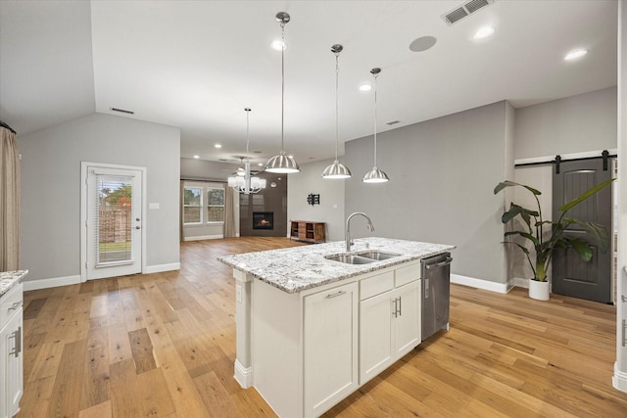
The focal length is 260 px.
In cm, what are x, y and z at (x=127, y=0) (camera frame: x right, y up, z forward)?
(-145, 162, 202)

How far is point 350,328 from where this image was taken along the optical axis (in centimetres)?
183

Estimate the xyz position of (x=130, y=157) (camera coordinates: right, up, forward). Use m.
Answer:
(-3.44, 0.98, 4.88)

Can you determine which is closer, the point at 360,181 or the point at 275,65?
the point at 275,65

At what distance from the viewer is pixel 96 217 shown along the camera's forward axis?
460 cm

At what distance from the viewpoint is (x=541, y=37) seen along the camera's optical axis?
8.20 feet

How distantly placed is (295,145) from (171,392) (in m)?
5.99

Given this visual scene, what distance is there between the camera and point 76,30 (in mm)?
2297

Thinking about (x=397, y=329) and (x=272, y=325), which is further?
(x=397, y=329)

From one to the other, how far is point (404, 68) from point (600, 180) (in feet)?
10.8

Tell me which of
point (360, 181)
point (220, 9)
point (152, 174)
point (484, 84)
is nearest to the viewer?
point (220, 9)

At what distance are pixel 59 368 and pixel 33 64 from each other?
281cm

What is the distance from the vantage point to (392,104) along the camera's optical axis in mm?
4148

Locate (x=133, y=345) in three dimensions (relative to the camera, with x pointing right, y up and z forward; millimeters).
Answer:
(-1803, -1366, 2596)

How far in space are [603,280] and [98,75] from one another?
7282 millimetres

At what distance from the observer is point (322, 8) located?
6.89 ft

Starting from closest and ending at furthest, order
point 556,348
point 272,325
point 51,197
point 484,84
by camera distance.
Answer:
point 272,325, point 556,348, point 484,84, point 51,197

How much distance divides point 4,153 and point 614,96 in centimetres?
730

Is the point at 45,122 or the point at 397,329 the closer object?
the point at 397,329

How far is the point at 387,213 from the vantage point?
5.59 m

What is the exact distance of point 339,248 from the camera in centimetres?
284

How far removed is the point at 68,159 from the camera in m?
4.35

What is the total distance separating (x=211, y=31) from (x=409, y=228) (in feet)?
14.8
